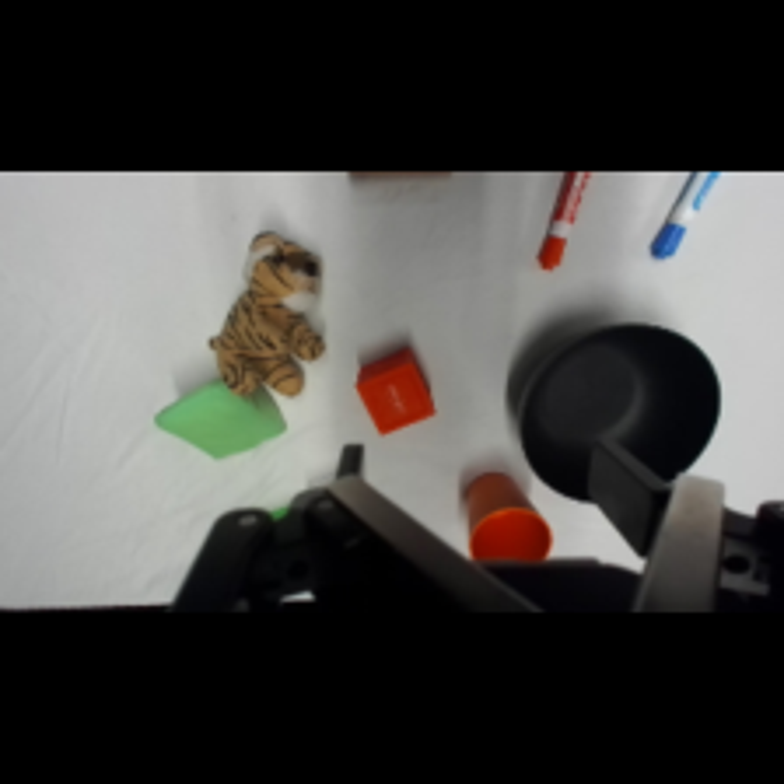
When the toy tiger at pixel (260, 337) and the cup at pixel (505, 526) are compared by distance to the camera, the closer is the toy tiger.
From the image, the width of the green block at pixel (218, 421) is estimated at 3.6 inches.
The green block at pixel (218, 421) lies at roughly 15.8 inches from the camera.
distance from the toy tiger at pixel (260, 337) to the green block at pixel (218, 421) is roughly 4.3 inches
